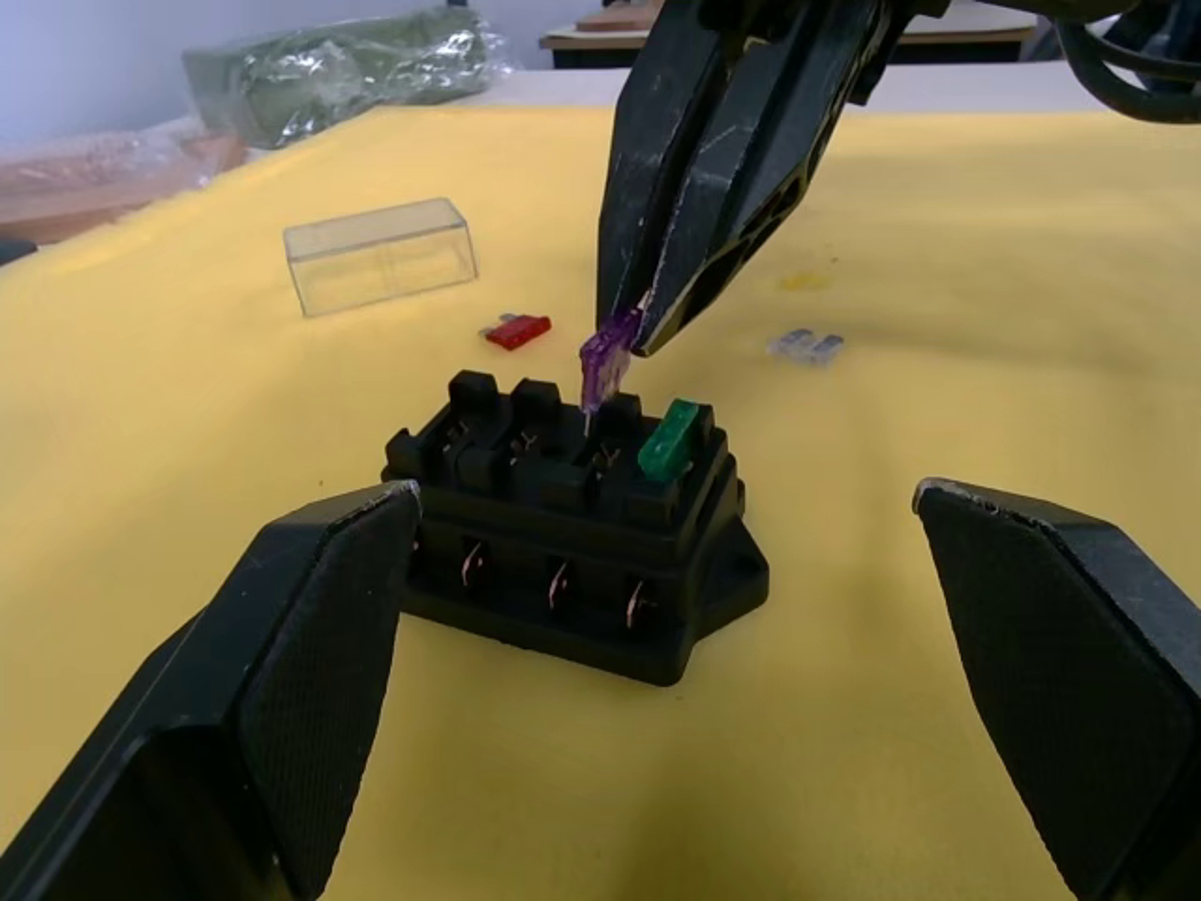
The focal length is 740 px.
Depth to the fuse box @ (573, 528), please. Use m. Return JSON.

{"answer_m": 0.131}

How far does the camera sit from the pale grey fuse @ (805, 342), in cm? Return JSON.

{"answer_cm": 22.2}

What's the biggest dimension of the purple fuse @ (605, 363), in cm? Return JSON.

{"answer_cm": 1.9}

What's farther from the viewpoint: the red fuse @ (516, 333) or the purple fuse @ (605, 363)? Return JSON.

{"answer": "red fuse"}

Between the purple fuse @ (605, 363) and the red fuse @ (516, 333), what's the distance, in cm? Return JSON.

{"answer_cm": 11.6}

